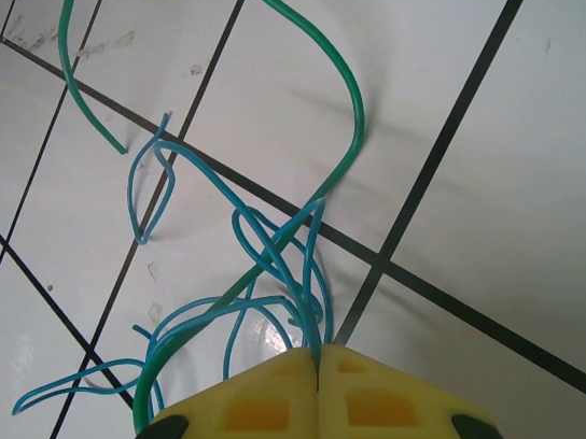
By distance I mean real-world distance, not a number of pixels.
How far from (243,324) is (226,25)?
0.116 meters

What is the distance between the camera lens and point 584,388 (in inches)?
3.64

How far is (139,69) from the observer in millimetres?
196

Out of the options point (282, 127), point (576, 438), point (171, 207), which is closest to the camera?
point (576, 438)

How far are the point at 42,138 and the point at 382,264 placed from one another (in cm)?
20.8

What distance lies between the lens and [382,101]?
12.8 centimetres

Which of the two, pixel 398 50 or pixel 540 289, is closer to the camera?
pixel 540 289

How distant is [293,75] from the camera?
147mm

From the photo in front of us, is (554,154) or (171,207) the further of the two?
(171,207)

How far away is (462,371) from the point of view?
10.7 cm

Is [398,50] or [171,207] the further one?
[171,207]

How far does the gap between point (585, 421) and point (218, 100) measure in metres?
0.151

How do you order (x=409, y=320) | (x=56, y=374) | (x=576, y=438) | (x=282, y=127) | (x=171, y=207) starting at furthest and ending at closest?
(x=56, y=374)
(x=171, y=207)
(x=282, y=127)
(x=409, y=320)
(x=576, y=438)

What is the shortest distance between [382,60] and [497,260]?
68 millimetres

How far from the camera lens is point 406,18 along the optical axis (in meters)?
0.126

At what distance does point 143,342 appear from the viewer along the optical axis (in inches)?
6.77

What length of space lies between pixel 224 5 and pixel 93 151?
95 mm

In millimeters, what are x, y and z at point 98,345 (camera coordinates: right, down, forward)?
(-84, 55, 187)

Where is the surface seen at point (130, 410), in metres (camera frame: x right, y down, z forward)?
(-0.064, 0.076, 0.171)

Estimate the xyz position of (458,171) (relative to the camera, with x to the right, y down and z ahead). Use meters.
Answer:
(0.045, -0.013, 0.113)

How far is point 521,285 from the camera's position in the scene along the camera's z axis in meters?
0.102

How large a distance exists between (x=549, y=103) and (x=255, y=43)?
4.05 inches

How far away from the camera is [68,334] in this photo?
7.91 inches
